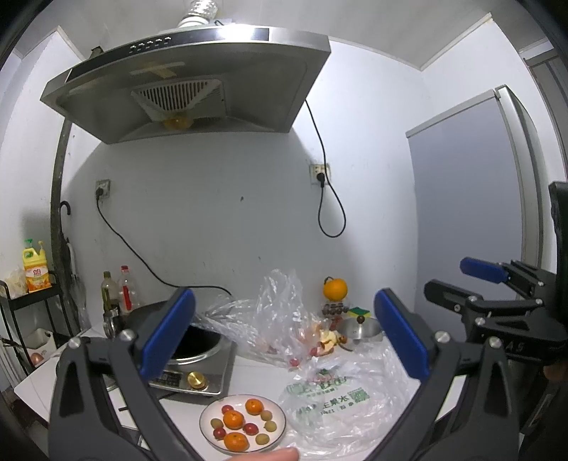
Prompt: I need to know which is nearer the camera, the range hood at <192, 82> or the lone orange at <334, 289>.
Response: the range hood

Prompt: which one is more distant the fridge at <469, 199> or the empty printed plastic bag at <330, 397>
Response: the fridge

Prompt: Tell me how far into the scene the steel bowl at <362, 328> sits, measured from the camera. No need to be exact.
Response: 63 cm

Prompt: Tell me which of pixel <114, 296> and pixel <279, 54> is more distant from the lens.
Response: pixel <114, 296>

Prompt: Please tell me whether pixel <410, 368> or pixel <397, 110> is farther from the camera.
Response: pixel <397, 110>

